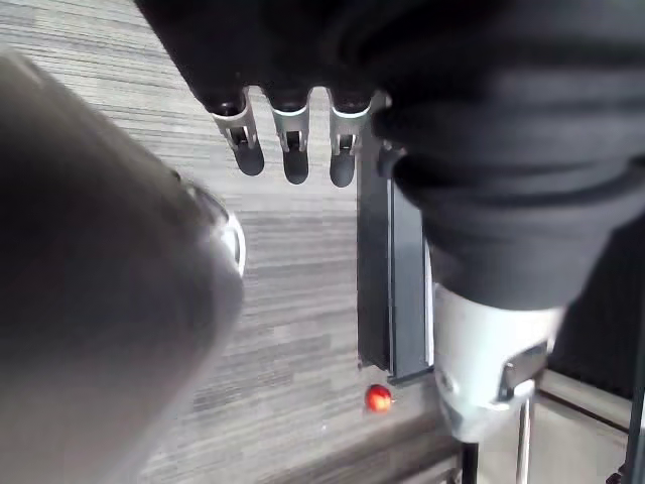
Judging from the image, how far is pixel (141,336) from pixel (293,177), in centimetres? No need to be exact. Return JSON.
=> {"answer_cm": 11}
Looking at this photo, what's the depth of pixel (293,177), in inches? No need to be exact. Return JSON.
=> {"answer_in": 7}
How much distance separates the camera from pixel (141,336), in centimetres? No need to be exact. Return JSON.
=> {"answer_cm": 10}
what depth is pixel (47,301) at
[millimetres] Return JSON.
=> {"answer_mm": 72}
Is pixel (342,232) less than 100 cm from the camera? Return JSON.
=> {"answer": true}
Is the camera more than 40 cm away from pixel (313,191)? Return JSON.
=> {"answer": true}
